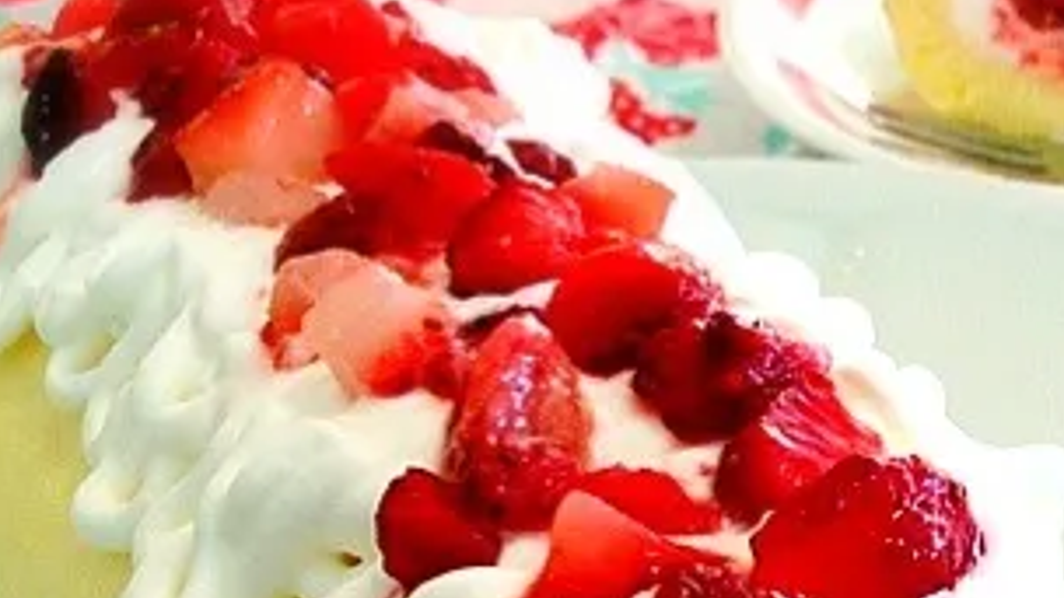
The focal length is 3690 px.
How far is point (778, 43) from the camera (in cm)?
53.9
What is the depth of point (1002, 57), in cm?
52.6
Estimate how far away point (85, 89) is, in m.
0.449
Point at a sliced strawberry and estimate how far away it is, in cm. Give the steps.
Position in the image: (869, 543)
Endpoints: (757, 568), (974, 515)
Size in the image = √((974 − 757)² + (568 − 515)²) = 223 px
True size ≈ 2.1 cm
Depth = focal length × true size ÷ size in the image = 3690 × 2.1 ÷ 223 = 34.7 cm
